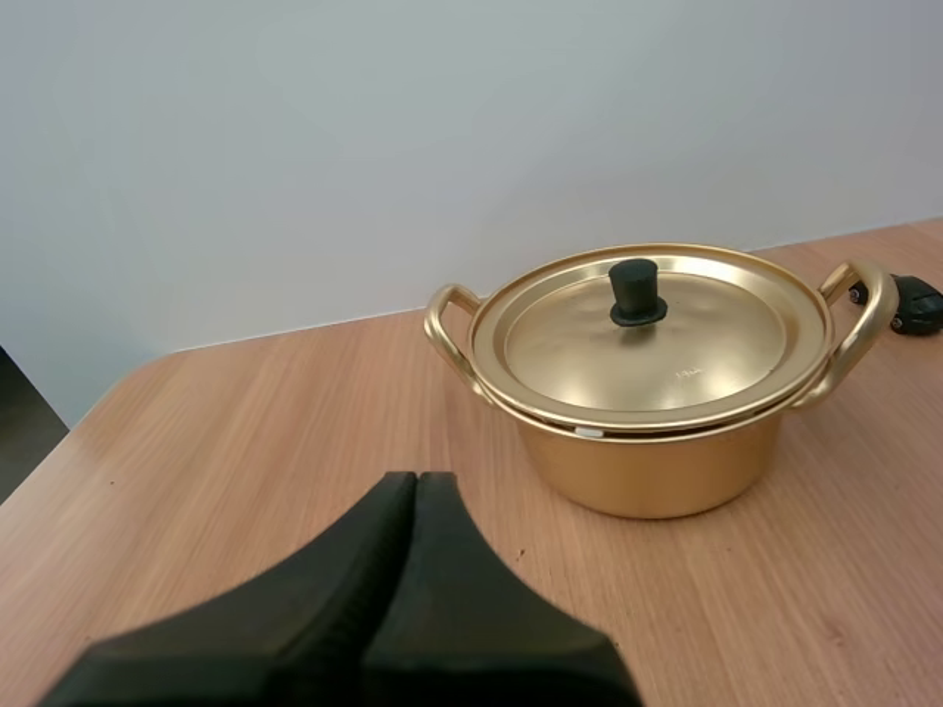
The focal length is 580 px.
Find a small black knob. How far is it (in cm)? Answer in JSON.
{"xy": [637, 290], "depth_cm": 26.7}
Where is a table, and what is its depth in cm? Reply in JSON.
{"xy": [207, 444], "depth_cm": 38.7}
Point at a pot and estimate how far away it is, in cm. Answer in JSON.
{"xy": [649, 449], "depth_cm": 23.1}
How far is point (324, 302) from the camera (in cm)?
49.4
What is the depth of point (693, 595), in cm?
23.2
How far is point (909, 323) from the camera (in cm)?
33.8
